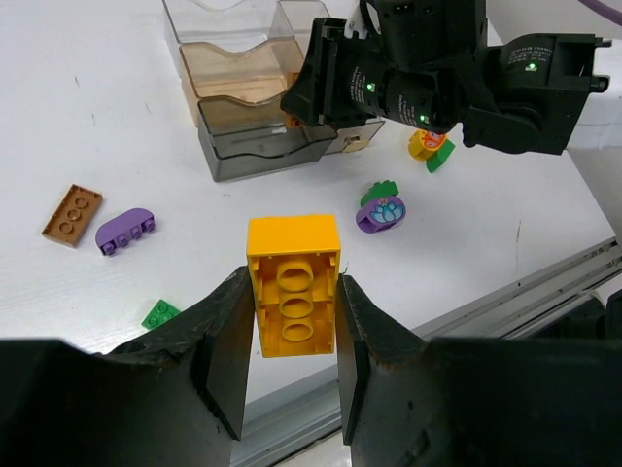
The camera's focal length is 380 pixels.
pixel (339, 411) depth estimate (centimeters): 44.0
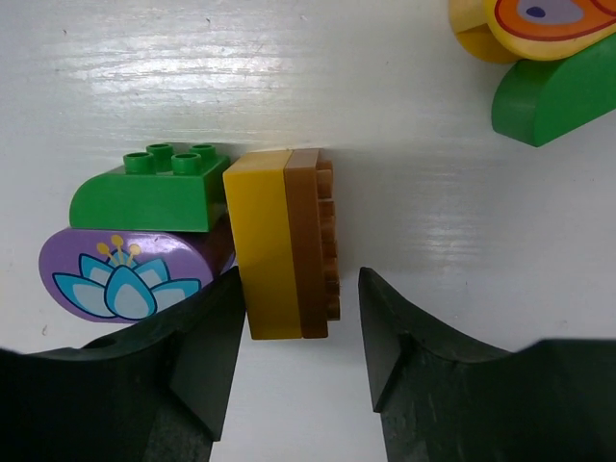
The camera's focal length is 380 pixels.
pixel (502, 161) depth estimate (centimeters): 14.1
